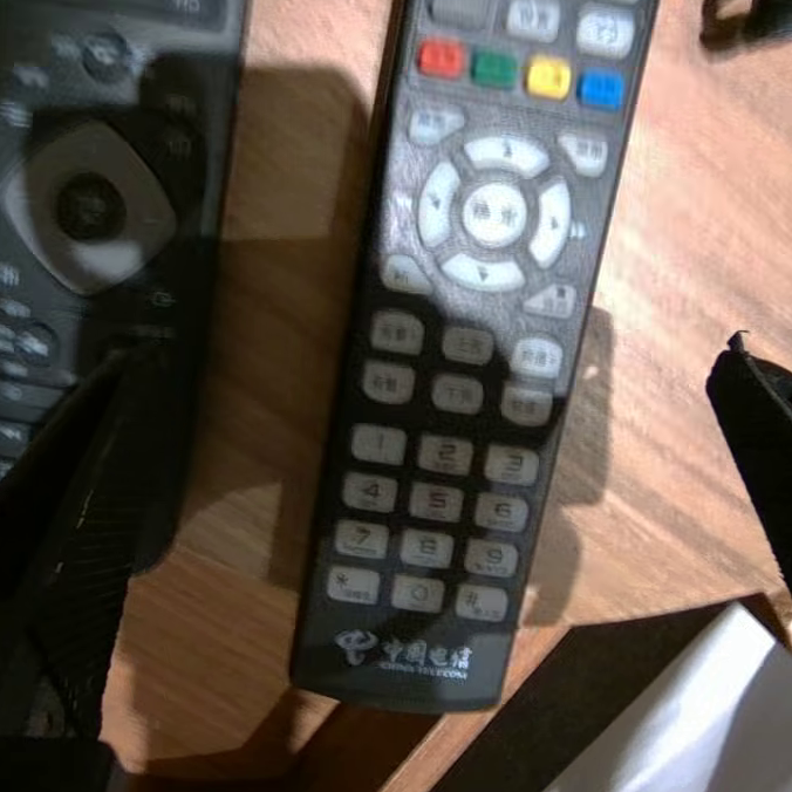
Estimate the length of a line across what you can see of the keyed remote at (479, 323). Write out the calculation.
Real size: about 4.6 cm
Endpoints: (356, 300), (579, 342)
Size in the image = sqrt((579 - 356)^2 + (342 - 300)^2) = 227 px
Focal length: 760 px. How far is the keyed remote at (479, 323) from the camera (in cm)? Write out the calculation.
Distance = focal length * real size / size in the image = 760 * 4.6 / 227 = 15.4 cm
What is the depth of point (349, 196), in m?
0.163
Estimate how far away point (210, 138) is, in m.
0.142
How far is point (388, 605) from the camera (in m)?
0.163
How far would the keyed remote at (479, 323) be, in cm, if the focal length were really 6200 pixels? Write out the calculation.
Distance = focal length * real size / size in the image = 6200 * 4.6 / 227 = 125.6 cm
